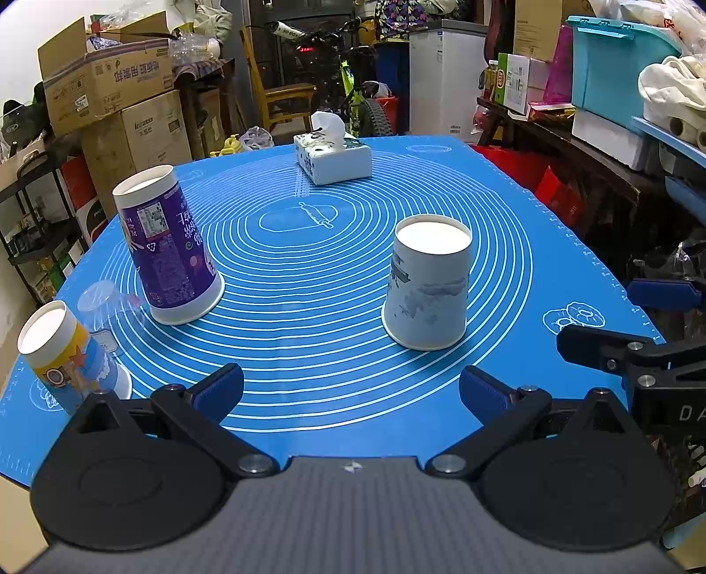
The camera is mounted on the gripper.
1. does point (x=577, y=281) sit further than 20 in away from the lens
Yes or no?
no
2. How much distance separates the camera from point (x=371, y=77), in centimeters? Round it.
around 229 cm
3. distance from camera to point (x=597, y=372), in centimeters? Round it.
around 20 cm
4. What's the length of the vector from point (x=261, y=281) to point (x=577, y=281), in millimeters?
around 316 mm
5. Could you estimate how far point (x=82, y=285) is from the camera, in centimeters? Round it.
around 32 cm
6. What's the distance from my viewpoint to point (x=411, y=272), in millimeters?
around 201 mm
